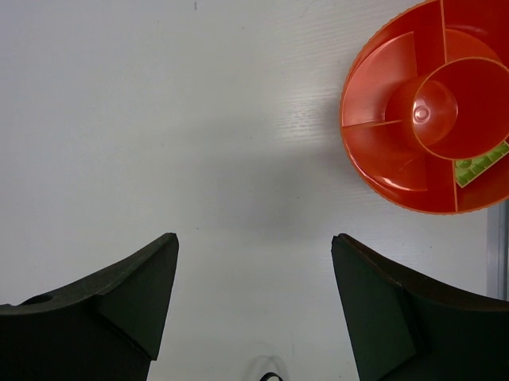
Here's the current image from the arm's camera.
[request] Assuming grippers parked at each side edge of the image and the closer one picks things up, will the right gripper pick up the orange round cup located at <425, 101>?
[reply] Yes
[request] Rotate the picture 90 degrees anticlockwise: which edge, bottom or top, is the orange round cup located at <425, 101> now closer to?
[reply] Top
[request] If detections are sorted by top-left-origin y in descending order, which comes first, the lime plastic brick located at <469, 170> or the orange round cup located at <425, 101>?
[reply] The lime plastic brick
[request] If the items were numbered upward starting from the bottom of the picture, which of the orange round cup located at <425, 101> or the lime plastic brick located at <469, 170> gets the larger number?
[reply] The orange round cup
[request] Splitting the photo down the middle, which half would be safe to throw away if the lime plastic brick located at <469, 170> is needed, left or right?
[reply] Left
